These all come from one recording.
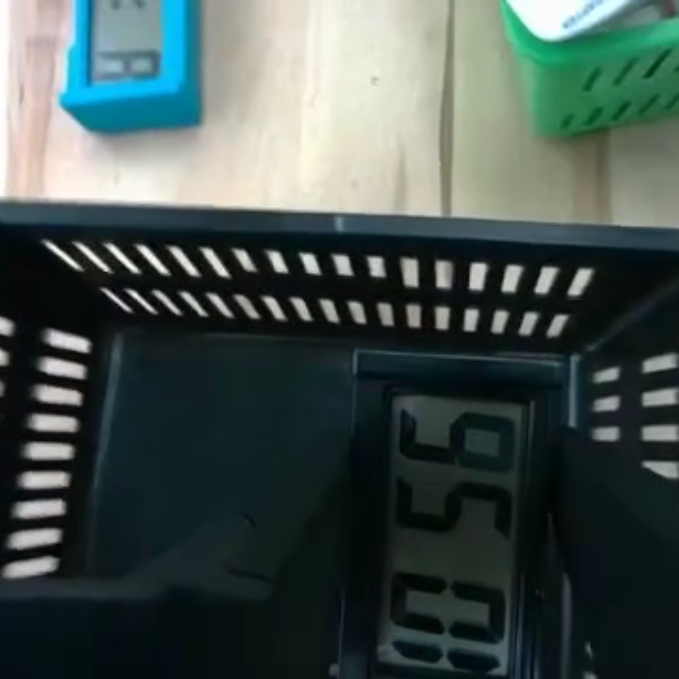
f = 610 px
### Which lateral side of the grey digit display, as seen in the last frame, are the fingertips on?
Right

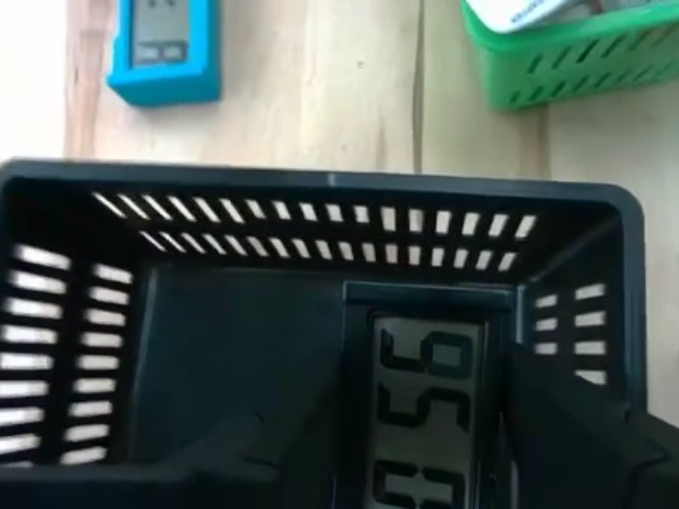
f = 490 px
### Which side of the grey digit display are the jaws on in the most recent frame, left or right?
Right

